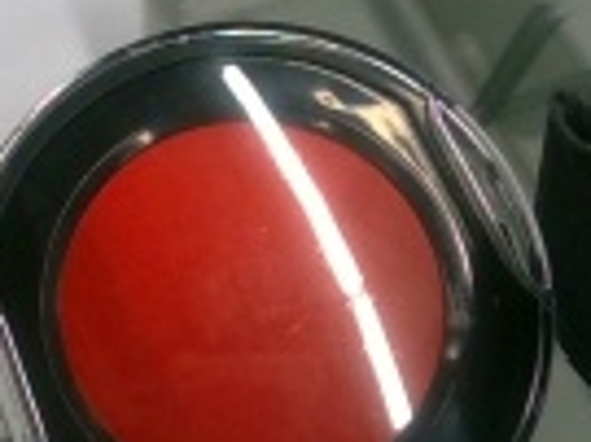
Does pixel (225, 190) or pixel (32, 63) sit farther from the camera?
pixel (32, 63)
Pixel (54, 142) — depth in centimeters? A rough figure will do.
around 9 centimeters
What's the depth of pixel (203, 391) in this frame in centimeters? A rough figure will do.
around 8 centimeters
From where this photo was taken, how far away is pixel (527, 361) in centimeters? A rough figure will do.
around 9 centimeters
What is the distance between the camera and pixel (247, 361) in centimeters? A rough figure will do.
around 8 centimeters
So how far away from us is pixel (571, 142) in this picture in centimeters? A rough figure will do.
around 10 centimeters
